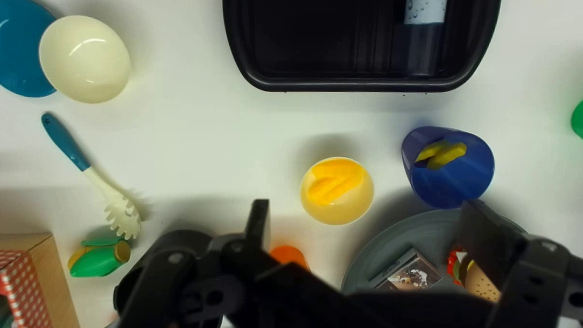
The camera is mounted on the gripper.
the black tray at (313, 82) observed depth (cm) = 35
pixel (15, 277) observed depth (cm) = 37
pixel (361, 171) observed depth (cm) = 38
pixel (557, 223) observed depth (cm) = 43
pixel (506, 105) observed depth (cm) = 38
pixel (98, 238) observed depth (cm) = 45
